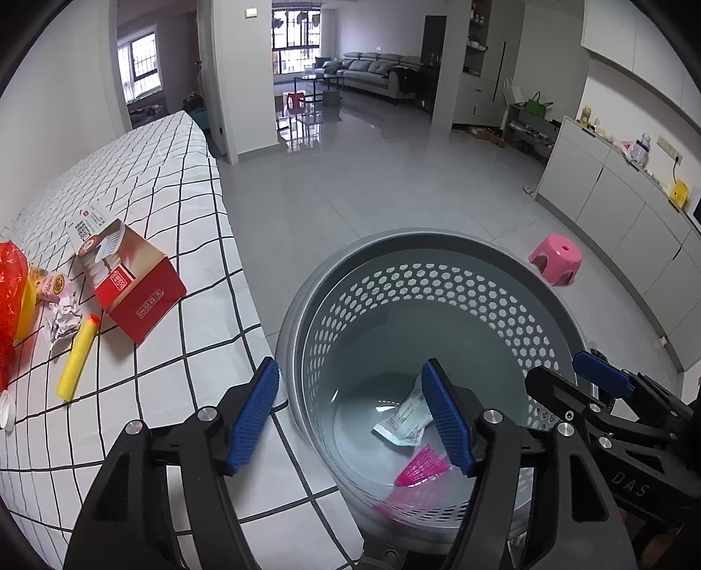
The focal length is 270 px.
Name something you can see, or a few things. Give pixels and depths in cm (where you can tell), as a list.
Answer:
- pink stool (555, 258): 112.6 cm
- white packet (406, 417): 35.3 cm
- yellow tube (79, 355)
- white checked cloth (154, 176): 27.0 cm
- red plastic bag (12, 289)
- grey perforated basket (442, 245): 25.0 cm

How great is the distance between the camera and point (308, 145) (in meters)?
2.13

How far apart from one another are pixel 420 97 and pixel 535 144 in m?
1.90

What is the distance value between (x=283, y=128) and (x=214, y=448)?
123.65 inches

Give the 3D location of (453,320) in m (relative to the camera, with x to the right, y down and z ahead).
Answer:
(0.125, 0.032, 0.309)

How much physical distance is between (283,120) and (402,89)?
6.540 feet

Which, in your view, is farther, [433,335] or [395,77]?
[395,77]

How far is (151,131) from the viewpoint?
0.50 metres

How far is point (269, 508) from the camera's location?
8.7cm

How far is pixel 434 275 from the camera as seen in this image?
277 millimetres

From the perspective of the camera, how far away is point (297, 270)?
1182 mm

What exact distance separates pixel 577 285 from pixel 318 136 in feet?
8.25

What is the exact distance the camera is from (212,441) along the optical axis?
0.204 feet

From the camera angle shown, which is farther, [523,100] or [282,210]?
[523,100]

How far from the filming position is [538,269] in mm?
1276

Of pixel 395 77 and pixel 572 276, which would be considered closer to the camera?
pixel 572 276

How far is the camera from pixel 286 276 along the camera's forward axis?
115.8cm

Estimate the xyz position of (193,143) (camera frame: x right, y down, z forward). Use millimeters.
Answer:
(-288, -276, 375)
